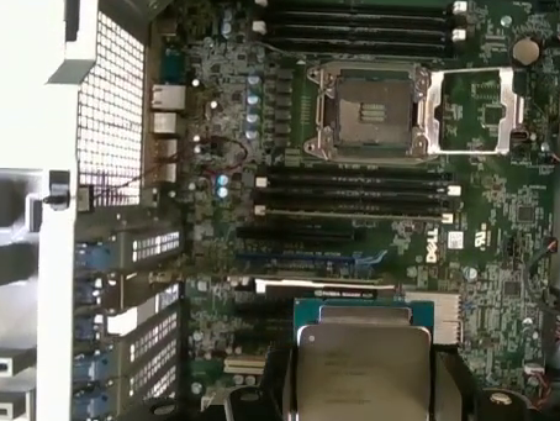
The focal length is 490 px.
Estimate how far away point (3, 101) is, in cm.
40.1
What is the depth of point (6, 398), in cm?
38.9
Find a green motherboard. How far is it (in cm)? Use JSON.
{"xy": [369, 157], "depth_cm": 37.5}
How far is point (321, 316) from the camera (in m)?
0.158
